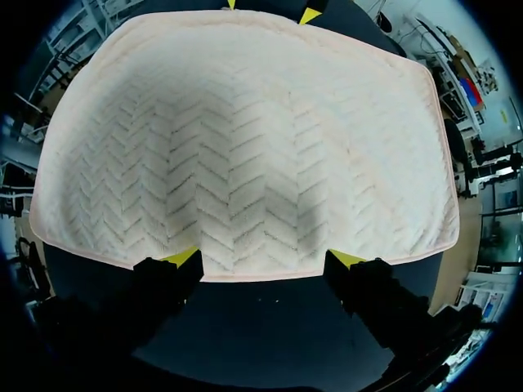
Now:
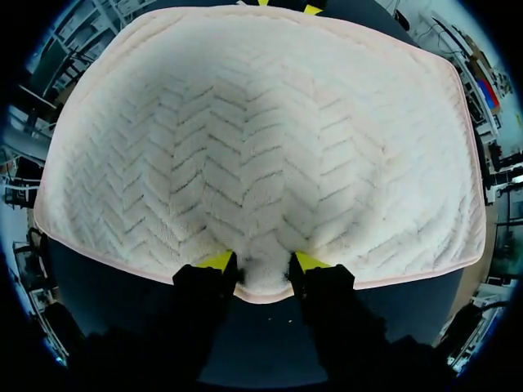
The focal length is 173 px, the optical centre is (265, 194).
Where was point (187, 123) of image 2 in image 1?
[180, 132]
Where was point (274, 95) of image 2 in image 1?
[256, 107]
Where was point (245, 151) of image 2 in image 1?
[232, 159]
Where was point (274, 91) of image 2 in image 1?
[255, 103]
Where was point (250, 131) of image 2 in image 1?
[236, 141]
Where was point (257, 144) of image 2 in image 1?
[242, 151]
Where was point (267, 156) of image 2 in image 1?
[250, 160]
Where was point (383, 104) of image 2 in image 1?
[354, 110]
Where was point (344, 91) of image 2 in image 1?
[317, 100]
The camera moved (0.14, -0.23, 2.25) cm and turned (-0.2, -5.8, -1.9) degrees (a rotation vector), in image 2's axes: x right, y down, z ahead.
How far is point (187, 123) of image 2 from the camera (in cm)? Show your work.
Match in image 1: (180, 132)
Lens distortion: too large to triangulate
Estimated depth: about 11.4 cm
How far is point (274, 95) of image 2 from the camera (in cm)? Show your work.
Match in image 1: (256, 107)
Lens distortion: too large to triangulate
Estimated depth: about 11.6 cm
